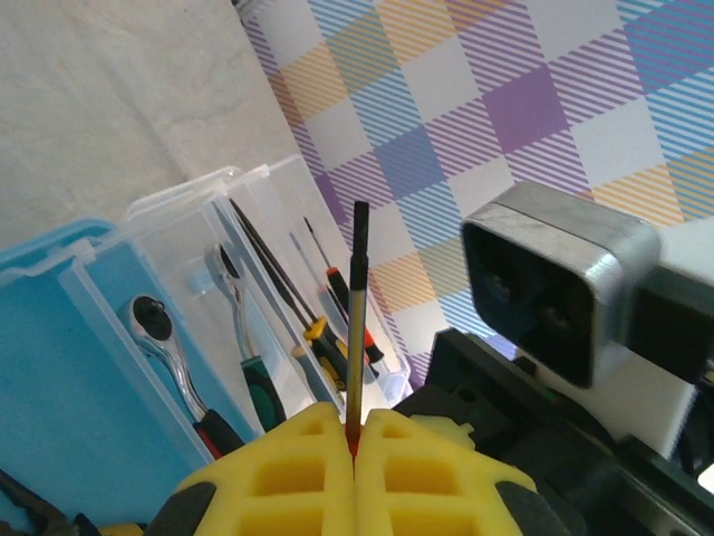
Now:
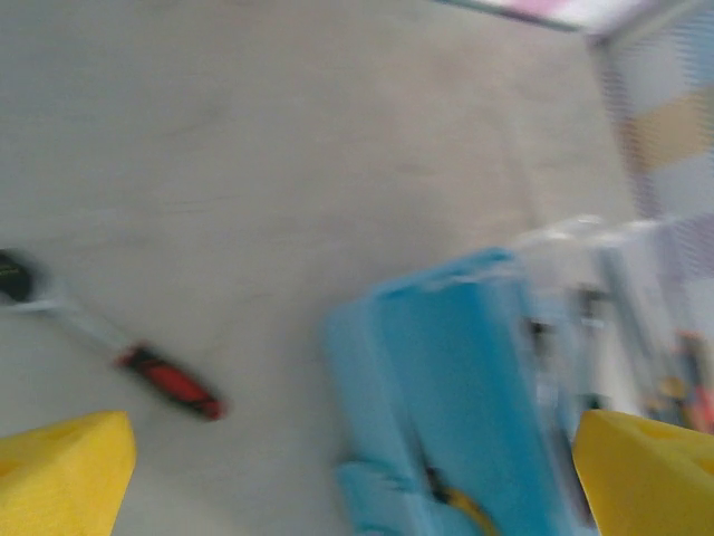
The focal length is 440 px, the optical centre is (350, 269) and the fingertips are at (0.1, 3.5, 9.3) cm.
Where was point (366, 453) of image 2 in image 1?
out of view
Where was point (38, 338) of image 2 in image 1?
out of view
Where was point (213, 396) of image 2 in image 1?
out of view
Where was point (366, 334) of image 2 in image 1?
out of view
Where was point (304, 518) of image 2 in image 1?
out of view
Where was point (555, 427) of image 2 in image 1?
[198, 412]
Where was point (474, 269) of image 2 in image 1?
[45, 257]
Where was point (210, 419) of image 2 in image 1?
out of view
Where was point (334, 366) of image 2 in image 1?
out of view
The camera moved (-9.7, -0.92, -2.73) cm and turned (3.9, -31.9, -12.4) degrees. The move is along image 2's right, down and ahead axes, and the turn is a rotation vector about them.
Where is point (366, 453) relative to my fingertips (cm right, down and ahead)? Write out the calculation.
In image 1: out of view, so can't triangulate
Depth by eye ≈ 28.7 cm
Right of the camera = (x − centre x) × depth / focal length = (366 − 350) × 28.7 / 440 = 1.0 cm
Down from the camera = (y − centre y) × depth / focal length = (453 − 269) × 28.7 / 440 = 12.0 cm
Offset = (right, down, depth) − fingertips = (1.0, 12.0, 28.7) − (0.1, 3.5, 9.3) = (0.9, 8.5, 19.4) cm
Is that point where the fingertips would close? no
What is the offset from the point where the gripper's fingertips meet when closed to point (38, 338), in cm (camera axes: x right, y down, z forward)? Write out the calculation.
In image 1: out of view, so can't triangulate
Depth by eye ≈ 23.0 cm
Right of the camera ≈ -16.5 cm
Down from the camera ≈ 3.7 cm
Offset = (right, down, depth) − fingertips = (-16.5, 3.7, 23.0) − (0.1, 3.5, 9.3) = (-16.6, 0.2, 13.7) cm
Is that point where the fingertips would close? no
